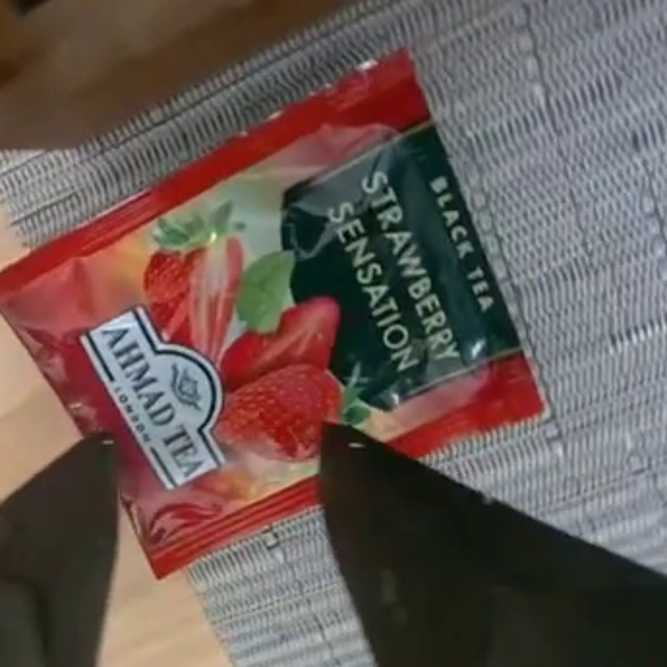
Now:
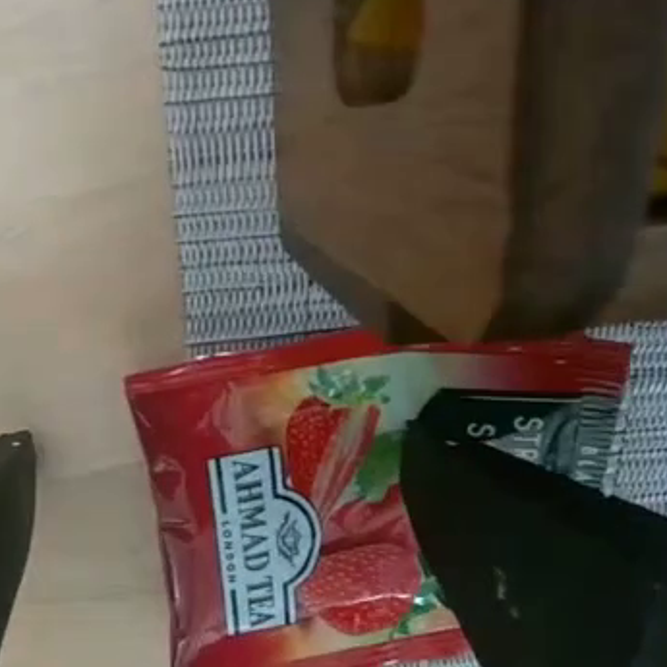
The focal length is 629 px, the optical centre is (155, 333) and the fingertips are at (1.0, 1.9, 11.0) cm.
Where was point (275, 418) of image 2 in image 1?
[130, 280]
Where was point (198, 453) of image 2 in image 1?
[68, 333]
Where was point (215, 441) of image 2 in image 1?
[80, 319]
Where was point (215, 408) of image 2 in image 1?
[69, 289]
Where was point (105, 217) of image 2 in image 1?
out of view
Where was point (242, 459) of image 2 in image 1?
[110, 327]
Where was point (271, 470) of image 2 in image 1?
[142, 330]
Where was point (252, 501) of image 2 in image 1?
[135, 363]
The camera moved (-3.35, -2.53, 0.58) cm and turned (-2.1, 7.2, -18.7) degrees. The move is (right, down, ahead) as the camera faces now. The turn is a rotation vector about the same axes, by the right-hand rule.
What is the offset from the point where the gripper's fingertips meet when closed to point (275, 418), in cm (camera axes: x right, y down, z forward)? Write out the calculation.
Same point in image 1: (130, 280)
Lens distortion: small
Corrected for the turn = (130, 280) rotated by (2.1, -7.2, 18.7) degrees = (74, 238)
Disparity in x = 74 - 275 = -201 px
Pixels from centre = 74 - 155 = -81 px
Depth = (focal length * move right - pixels from centre * move ahead) / disparity = (629 * (-3.35) - (-81) * 0.58) / (-201) = (-2107.15 - (-46.98)) / (-201) = -2060.17 / (-201) = 10.2 cm
Right of the camera = (x - centre x) * depth / focal length = (275 - 155) * 10.2 / 629 = 1.9 cm
Down from the camera = (y - centre y) * depth / focal length = (418 - 333) * 10.2 / 629 = 1.4 cm
Offset = (right, down, depth) - fingertips = (1.9, 1.4, 10.2) - (1.0, 1.9, 11.0) = (0.9, -0.5, -0.8) cm
Between the fingers? yes
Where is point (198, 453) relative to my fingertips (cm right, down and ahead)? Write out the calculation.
Same point in image 1: (68, 333)
Lens distortion: small
Corrected for the turn = (68, 333) rotated by (2.1, -7.2, 18.7) degrees = (-5, 268)
Disparity in x = -5 - 198 = -203 px
Pixels from centre = -5 - 155 = -160 px
Depth = (focal length * move right - pixels from centre * move ahead) / disparity = (629 * (-3.35) - (-160) * 0.58) / (-203) = (-2107.15 - (-92.8)) / (-203) = -2014.35 / (-203) = 9.9 cm
Right of the camera = (x - centre x) * depth / focal length = (198 - 155) * 9.9 / 629 = 0.7 cm
Down from the camera = (y - centre y) * depth / focal length = (453 - 333) * 9.9 / 629 = 1.9 cm
Offset = (right, down, depth) - fingertips = (0.7, 1.9, 9.9) - (1.0, 1.9, 11.0) = (-0.3, 0.0, -1.1) cm
Between the fingers? yes
